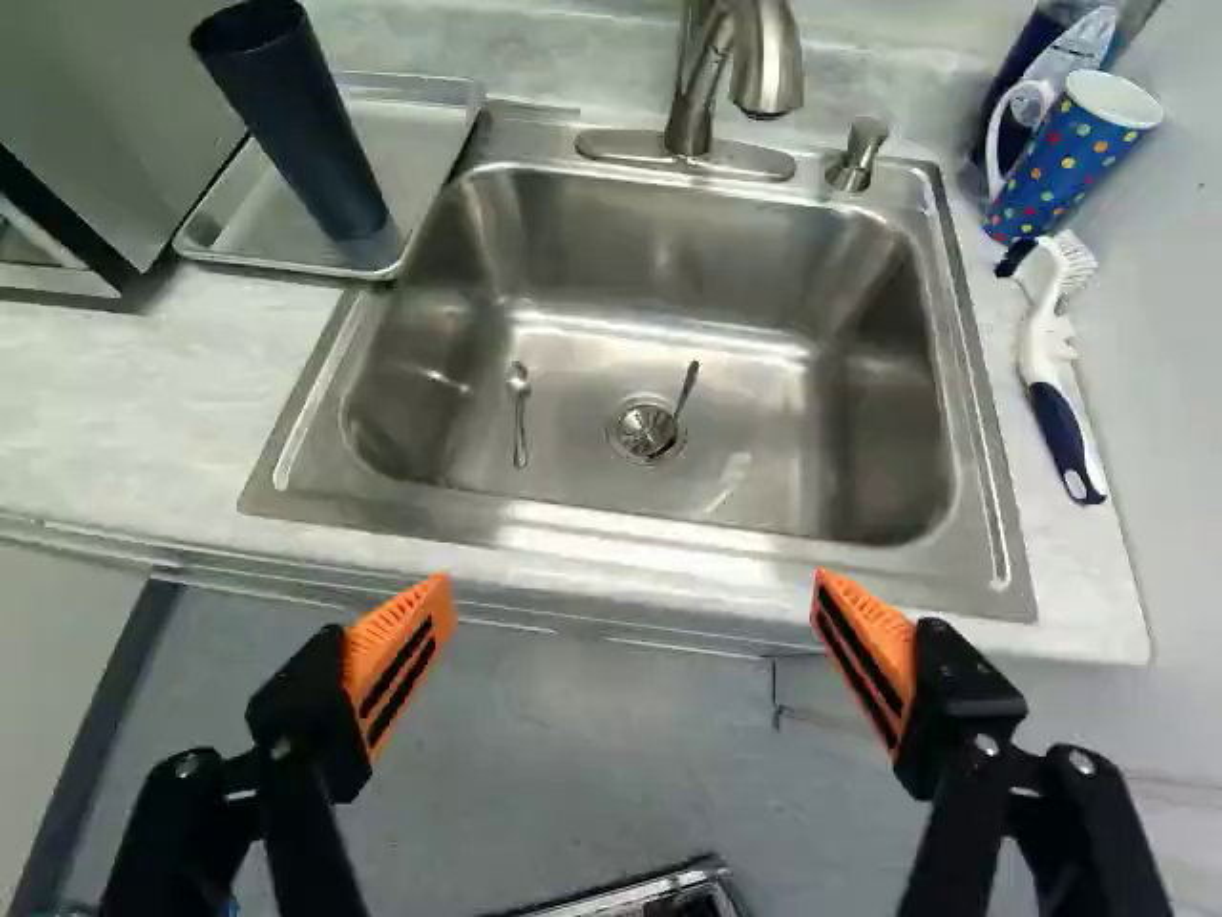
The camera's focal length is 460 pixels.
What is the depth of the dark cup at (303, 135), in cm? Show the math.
Real size ≈ 7.0 cm
Opposite edges: (270, 158), (345, 108)
Apparent size = √((345 - 270)² + (158 - 108)²) = 90 px
Depth = focal length · real size / apparent size = 460 · 7.0 / 90 = 35.8 cm
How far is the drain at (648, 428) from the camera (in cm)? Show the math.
Real size ≈ 9.2 cm
Opposite edges: (615, 452), (672, 413)
Apparent size = √((672 - 615)² + (452 - 413)²) = 69 px
Depth = focal length · real size / apparent size = 460 · 9.2 / 69 = 61.3 cm
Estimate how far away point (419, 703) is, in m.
0.956
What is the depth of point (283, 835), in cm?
8.6
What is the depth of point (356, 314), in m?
0.410
